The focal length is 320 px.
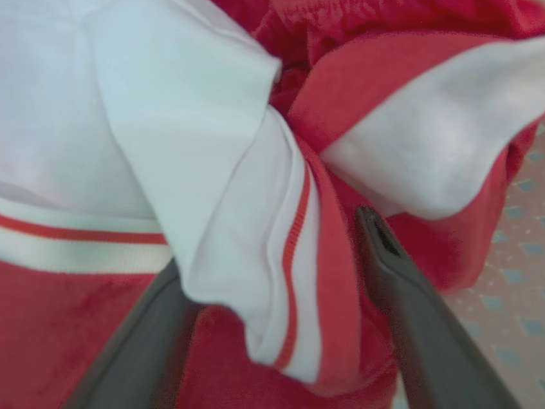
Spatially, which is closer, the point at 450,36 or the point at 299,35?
the point at 450,36

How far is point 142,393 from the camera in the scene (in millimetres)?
56

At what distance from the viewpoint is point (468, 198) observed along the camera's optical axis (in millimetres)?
84

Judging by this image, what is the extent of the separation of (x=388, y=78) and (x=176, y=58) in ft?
0.178

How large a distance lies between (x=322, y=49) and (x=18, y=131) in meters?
0.087

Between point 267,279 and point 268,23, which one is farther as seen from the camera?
point 268,23

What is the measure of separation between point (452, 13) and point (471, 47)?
0.011 metres

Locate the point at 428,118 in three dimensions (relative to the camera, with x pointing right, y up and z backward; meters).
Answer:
(0.039, 0.022, -0.076)

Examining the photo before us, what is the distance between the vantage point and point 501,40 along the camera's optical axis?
0.215 ft

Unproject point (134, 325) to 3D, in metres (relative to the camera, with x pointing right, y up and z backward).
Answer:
(-0.028, -0.024, -0.064)

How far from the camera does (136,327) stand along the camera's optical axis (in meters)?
0.063

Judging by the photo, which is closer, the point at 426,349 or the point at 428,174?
the point at 426,349

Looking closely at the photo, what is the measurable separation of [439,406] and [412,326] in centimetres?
1.5

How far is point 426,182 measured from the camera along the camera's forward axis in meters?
0.084

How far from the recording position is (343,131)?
0.088 meters

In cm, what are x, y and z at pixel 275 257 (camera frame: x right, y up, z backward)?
(0.1, -1.2, -7.3)

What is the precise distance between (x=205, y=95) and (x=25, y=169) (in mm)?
54

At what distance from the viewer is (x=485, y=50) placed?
66 mm

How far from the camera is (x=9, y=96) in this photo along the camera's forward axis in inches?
3.36

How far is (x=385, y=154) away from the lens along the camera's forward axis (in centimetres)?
8.6

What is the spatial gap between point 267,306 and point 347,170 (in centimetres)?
4.8
